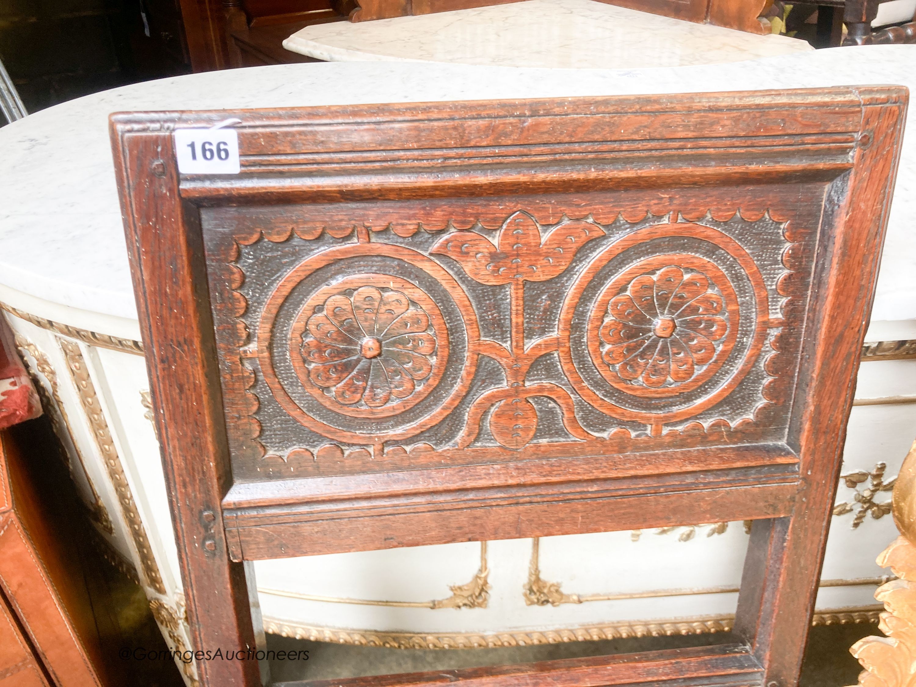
**In the real world, how wide is the carved rosette seen at <367, 343>?**
13.1 centimetres

**In the real world, how wide is the carved stem motif seen at <514, 272>?**
8.8 centimetres

**In the real world, how wide is the carved flower medallion seen at <372, 346>?**
8.8 centimetres

**camera to the carved stem motif seen at <514, 272> distance pls**
64.6 centimetres

**Which of these two is the bigger thing: the carved stem motif seen at <514, 272>, the carved leaf motif seen at <517, 250>?**
the carved stem motif

